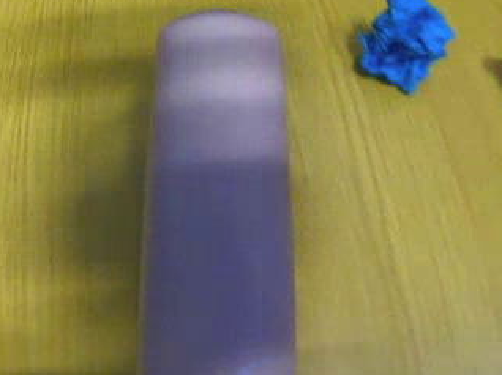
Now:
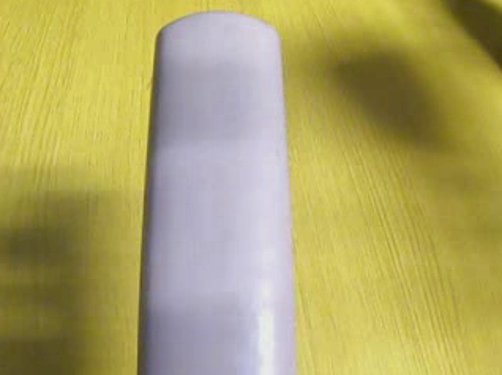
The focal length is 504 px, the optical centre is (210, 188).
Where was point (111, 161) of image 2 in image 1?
hidden
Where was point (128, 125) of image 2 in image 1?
hidden
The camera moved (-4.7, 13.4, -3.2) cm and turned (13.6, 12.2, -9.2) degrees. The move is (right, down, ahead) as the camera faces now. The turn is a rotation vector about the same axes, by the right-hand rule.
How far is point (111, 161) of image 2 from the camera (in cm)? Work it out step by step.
Same point in image 1: hidden, so can't triangulate
Depth by eye ~ 31.5 cm
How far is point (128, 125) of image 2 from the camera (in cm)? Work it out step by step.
Same point in image 1: hidden, so can't triangulate
Depth by eye ~ 33.5 cm
